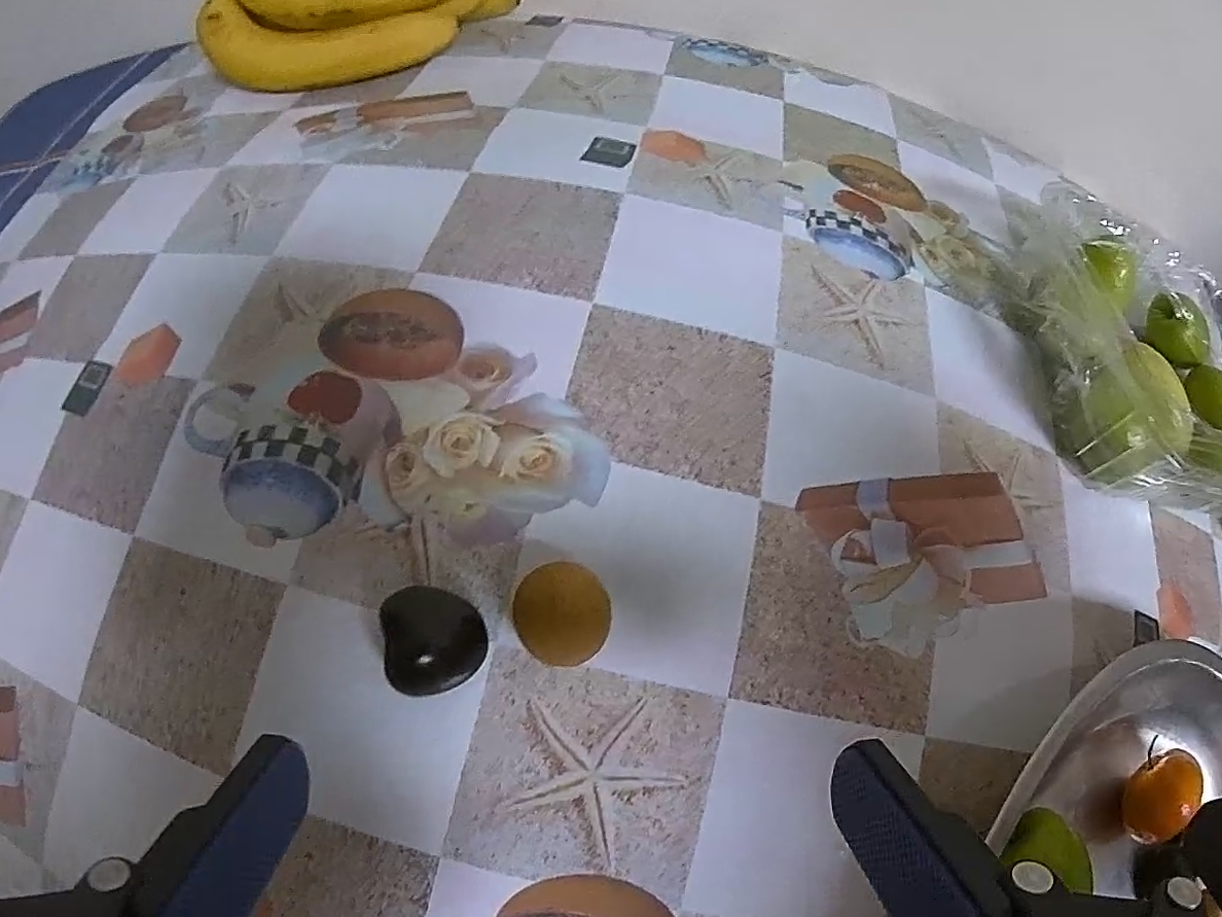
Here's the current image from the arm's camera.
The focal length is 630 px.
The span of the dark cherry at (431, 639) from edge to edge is 2.7 cm.
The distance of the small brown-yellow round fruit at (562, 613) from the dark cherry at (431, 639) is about 3.4 cm.
